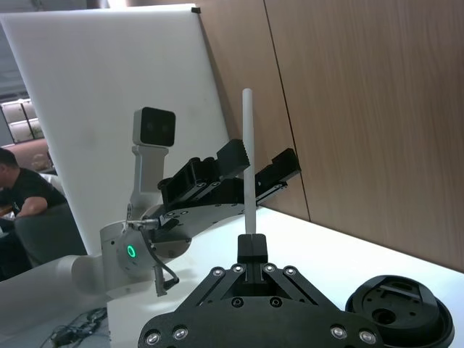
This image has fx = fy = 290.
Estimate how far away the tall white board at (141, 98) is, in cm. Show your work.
True size ≈ 51.9 cm
Opposite edges: (45, 135), (211, 72)
Apparent size = √((211 − 45)² + (135 − 72)²) = 178 px
Distance = focal length × true size ÷ apparent size = 290 × 51.9 ÷ 178 = 84.6 cm
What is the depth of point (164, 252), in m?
0.274
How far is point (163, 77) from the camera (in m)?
0.865
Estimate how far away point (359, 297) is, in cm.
28.1
